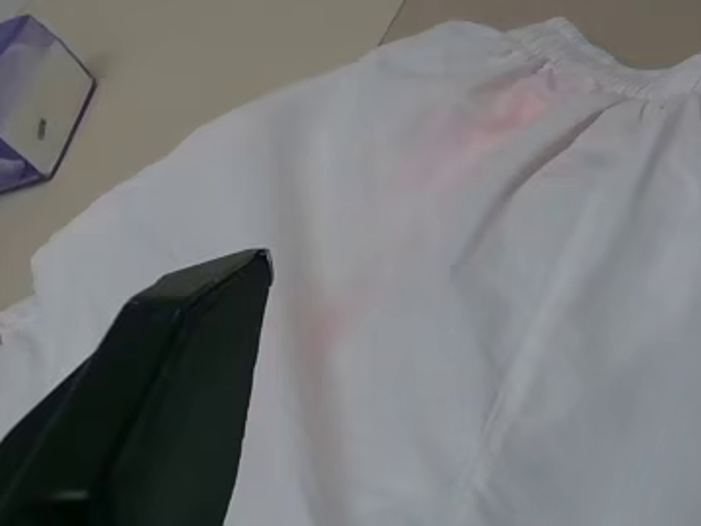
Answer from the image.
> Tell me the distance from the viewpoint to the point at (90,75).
50.9 centimeters
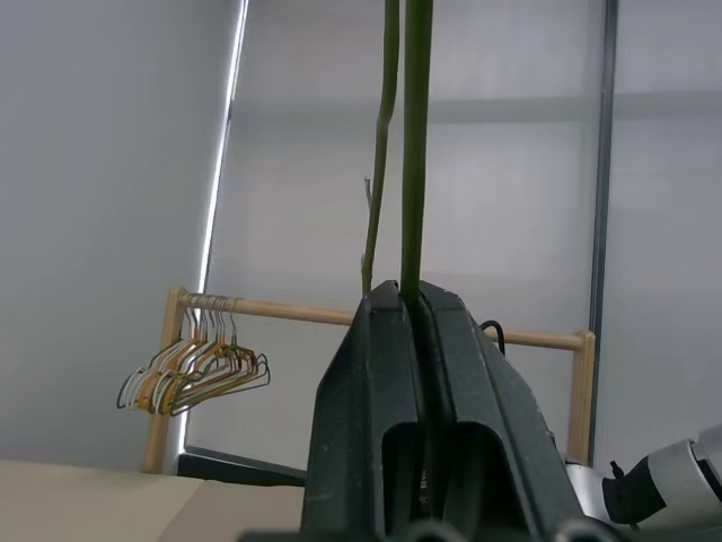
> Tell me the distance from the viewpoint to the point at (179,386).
71.9 centimeters
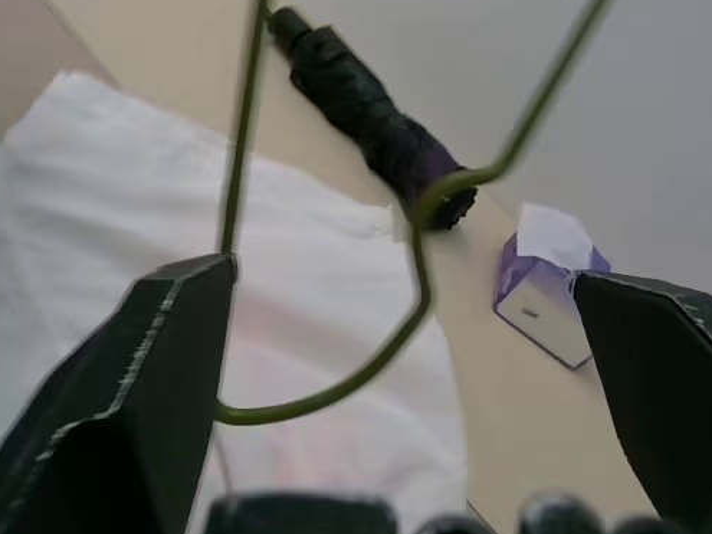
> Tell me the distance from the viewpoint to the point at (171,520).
6.9 centimeters
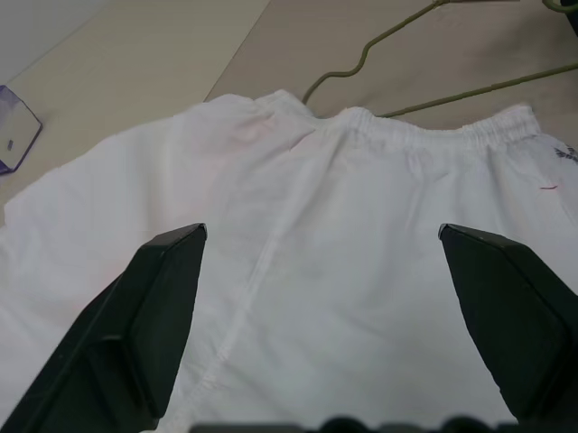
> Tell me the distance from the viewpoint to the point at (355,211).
22.9 centimeters
